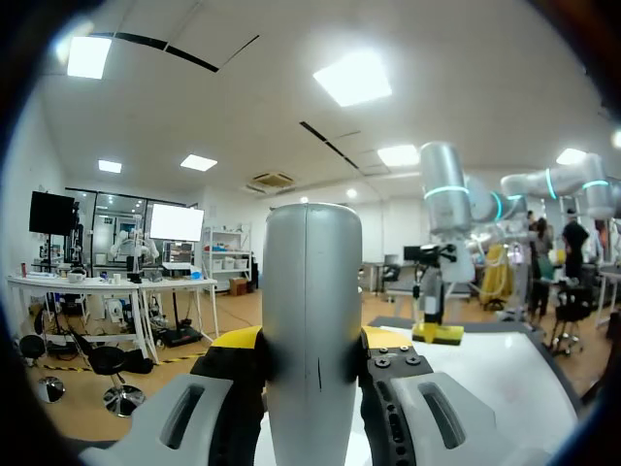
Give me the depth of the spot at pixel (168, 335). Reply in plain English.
Depth: 1.7 metres.
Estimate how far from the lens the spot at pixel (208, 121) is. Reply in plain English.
Close to 2.0 metres.
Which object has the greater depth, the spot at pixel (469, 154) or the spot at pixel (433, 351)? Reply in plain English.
The spot at pixel (469, 154) is further away.
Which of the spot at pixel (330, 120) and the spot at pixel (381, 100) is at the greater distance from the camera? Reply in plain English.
The spot at pixel (330, 120) is further.
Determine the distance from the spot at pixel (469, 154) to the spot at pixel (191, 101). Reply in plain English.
I get 4.1 metres.
